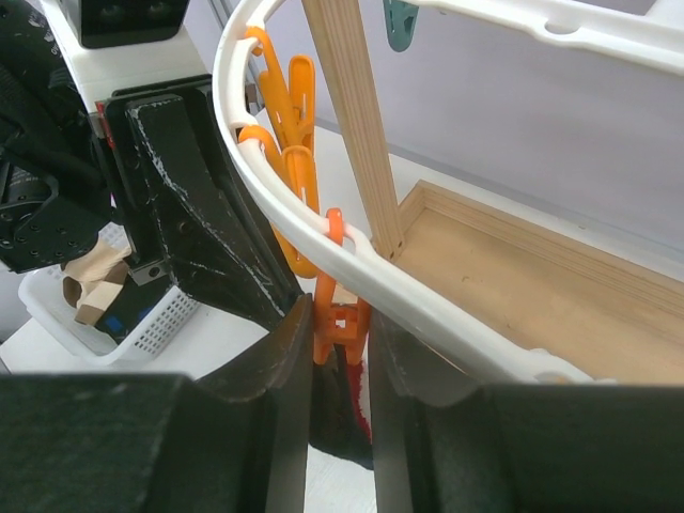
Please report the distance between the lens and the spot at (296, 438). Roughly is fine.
9 cm
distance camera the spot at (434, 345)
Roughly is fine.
11 cm
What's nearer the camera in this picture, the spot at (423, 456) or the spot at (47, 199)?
the spot at (423, 456)
